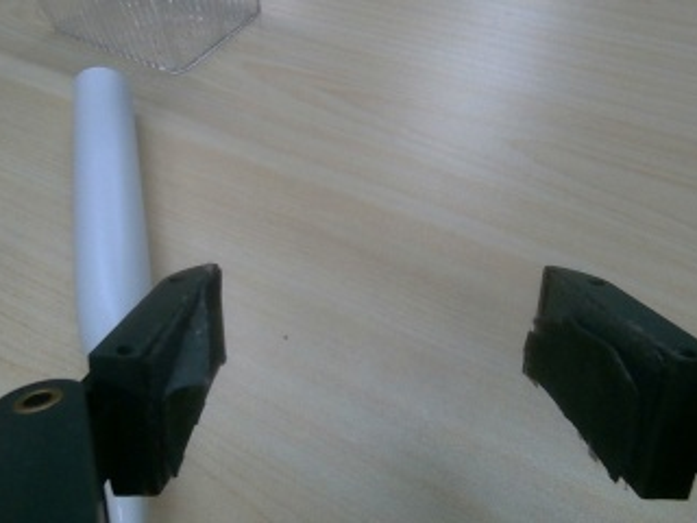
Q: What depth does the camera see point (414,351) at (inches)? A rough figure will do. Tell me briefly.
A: Along the camera's viewing axis, point (414,351) is 6 inches out.
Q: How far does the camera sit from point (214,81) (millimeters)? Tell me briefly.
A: Along the camera's viewing axis, point (214,81) is 247 millimeters out.
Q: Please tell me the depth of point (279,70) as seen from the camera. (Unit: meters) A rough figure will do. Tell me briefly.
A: Point (279,70) lies at roughly 0.25 meters from the camera.
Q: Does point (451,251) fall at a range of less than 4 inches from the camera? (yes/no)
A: no
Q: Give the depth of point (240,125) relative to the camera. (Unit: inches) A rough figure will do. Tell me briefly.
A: Point (240,125) has a depth from the camera of 9 inches.
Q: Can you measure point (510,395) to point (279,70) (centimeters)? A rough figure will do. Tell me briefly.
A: The distance separating point (510,395) and point (279,70) is roughly 20 centimeters.
